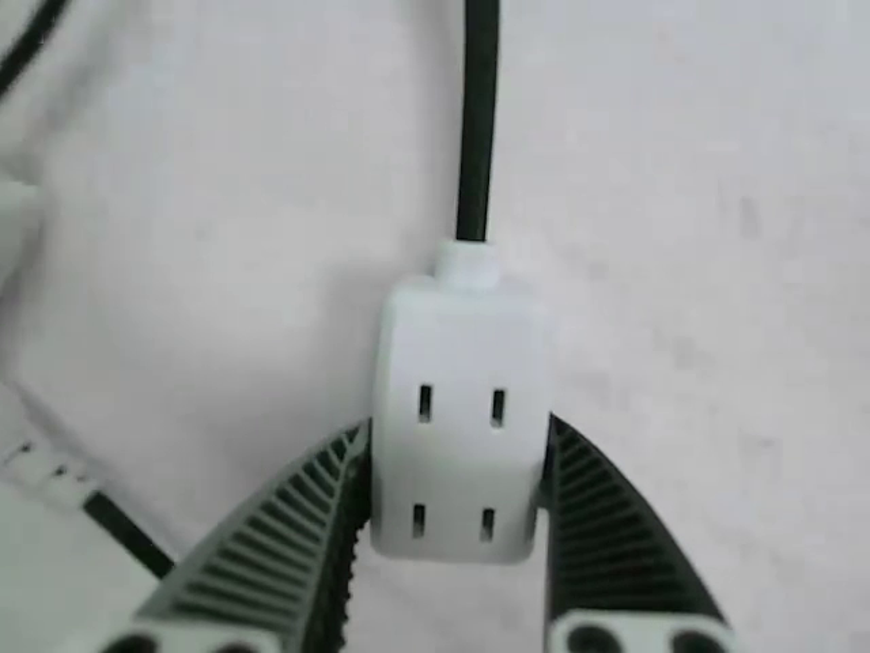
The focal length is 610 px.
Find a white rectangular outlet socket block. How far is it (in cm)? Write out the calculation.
Pixel: (464, 381)
Opposite edges: (455, 561), (469, 243)
Apparent size = √((469 - 455)² + (561 - 243)²) = 318 px
True size ≈ 5.5 cm
Distance from the camera = focal length · true size / apparent size = 610 · 5.5 / 318 = 10.6 cm
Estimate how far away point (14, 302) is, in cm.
12.3
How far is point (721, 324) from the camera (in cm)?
11.8
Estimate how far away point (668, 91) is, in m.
0.105
